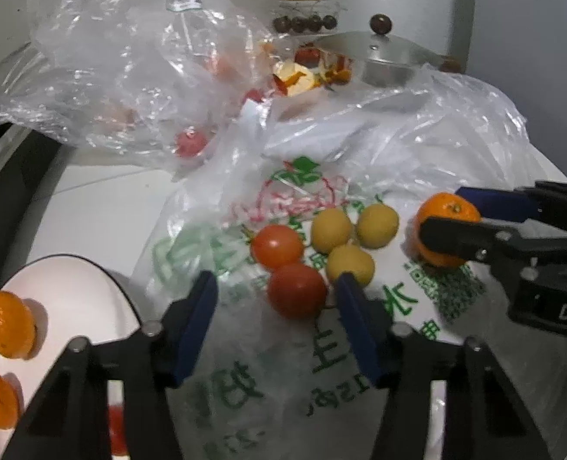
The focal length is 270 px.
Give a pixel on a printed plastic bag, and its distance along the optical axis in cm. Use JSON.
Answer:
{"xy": [233, 365], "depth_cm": 11.7}

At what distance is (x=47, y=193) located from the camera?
0.219m

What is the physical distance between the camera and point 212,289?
0.363ft

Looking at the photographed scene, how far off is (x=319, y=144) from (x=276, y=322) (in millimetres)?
105

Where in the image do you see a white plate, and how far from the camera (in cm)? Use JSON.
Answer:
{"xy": [73, 292], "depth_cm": 12.3}

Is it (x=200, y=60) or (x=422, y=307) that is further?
(x=200, y=60)

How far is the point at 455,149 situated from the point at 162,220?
0.655 ft

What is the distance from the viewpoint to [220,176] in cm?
14.8

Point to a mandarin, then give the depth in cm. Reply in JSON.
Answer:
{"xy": [444, 206], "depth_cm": 12.7}

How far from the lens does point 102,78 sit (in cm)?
16.0

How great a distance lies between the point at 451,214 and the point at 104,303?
0.193 meters

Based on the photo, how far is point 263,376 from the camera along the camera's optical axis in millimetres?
114

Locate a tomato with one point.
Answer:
[118, 430]

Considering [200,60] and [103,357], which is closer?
[103,357]

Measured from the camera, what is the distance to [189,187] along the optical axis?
0.482 ft

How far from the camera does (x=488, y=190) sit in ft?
0.416

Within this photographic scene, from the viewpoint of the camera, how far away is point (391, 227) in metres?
0.146

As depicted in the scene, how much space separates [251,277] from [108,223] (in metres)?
0.134

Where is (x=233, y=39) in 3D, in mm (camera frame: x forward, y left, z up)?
(197, 46, 176)

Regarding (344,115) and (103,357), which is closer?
(103,357)

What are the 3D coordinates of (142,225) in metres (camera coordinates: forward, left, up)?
(0.182, 0.107, 0.002)
